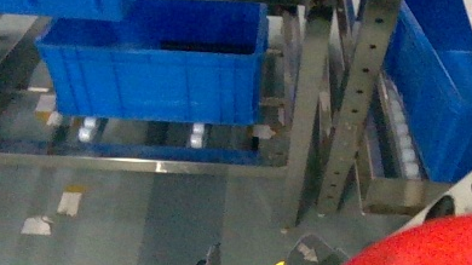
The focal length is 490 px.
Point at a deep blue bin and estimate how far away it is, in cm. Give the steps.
Position in the image: (182, 59)
Opposite edges: (42, 53), (261, 64)
Size in pixels = sqrt((261 - 42)**2 + (64 - 53)**2) = 219 px
True size ~ 41.3 cm
Depth = focal length * true size / size in pixels = 490 * 41.3 / 219 = 92.4 cm
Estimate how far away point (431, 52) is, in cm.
82.4
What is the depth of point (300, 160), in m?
0.94
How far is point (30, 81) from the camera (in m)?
1.23
